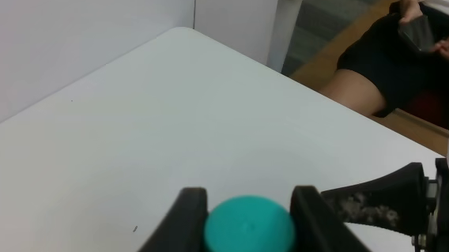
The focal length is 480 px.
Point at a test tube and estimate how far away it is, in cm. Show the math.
Pixel: (249, 240)
Opposite edges: (205, 243), (295, 243)
Apparent size = 295 - 205 = 90 px
True size ~ 1.9 cm
Distance from the camera = focal length * true size / apparent size = 480 * 1.9 / 90 = 10.1 cm
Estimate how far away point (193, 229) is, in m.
0.092
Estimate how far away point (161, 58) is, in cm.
70.3
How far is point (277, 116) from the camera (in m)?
0.638
